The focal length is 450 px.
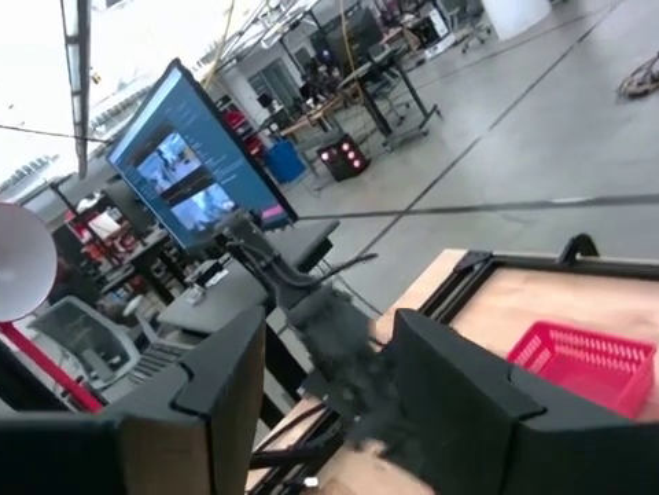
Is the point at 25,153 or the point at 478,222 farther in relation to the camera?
the point at 25,153

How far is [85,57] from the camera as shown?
3.144m

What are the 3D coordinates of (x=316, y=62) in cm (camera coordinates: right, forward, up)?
(-17.7, 550.7, 228.4)

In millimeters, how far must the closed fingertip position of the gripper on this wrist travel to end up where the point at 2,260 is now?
510

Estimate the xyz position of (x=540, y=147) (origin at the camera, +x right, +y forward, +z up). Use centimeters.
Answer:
(155.7, 345.5, 74.2)

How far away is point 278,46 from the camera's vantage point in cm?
546.4

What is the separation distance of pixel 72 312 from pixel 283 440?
103.27 inches

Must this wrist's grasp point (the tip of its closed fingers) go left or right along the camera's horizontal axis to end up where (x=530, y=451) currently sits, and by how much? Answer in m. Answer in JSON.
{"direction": "right", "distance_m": 0.025}

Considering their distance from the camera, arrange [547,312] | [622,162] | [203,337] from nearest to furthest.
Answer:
[547,312] → [203,337] → [622,162]

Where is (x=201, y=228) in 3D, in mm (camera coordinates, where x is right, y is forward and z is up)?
(-401, 1350, 58)

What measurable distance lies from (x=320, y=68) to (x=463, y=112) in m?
1.792

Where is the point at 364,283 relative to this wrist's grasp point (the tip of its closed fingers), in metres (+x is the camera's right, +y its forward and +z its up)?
(0.243, 3.170, -0.246)

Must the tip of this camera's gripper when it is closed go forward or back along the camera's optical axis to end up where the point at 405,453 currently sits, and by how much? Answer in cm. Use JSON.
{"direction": "forward", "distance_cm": 35.5}

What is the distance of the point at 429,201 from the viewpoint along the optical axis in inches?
150.28

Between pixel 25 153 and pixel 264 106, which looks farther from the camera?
pixel 264 106

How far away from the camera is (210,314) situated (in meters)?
1.237

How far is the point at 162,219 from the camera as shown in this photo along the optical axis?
149.7cm

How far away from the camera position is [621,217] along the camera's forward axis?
7.648 ft

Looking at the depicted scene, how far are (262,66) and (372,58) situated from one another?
4.451 feet

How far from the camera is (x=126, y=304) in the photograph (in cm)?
344.7

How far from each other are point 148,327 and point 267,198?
2487 mm

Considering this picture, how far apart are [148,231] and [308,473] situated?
3.288 meters

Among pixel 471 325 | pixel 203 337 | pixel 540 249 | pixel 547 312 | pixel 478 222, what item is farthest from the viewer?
pixel 478 222

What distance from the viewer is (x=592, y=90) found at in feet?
12.299

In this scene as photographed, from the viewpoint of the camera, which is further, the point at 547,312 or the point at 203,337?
the point at 203,337

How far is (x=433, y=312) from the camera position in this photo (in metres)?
0.913

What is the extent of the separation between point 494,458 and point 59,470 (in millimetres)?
57
